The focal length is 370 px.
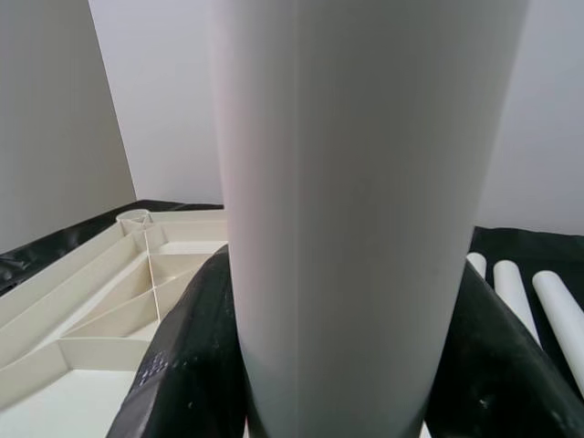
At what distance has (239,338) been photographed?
6.1 cm

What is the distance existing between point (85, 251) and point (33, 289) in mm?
83

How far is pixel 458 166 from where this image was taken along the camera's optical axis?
5.4 cm

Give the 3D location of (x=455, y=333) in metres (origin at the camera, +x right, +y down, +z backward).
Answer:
(0.027, 0.019, -0.059)

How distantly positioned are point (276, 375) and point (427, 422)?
1.25 inches

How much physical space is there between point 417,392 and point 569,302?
0.374 metres

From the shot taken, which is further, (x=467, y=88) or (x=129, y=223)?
(x=129, y=223)

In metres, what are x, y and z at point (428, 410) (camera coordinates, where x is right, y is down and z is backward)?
(0.024, 0.034, -0.064)

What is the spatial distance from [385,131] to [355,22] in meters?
0.014

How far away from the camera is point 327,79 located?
4.8cm

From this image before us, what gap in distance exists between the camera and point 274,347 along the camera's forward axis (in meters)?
0.055

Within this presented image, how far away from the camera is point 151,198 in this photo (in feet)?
2.537

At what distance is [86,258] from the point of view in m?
0.409

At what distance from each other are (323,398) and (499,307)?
0.033m

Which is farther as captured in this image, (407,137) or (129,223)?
(129,223)

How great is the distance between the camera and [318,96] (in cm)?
4.9

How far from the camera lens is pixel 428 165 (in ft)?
0.172

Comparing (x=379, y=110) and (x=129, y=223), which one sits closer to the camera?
(x=379, y=110)

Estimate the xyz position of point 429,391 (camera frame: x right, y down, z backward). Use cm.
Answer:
(2.3, 3.0, -6.2)

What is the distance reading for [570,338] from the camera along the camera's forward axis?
30.3 centimetres
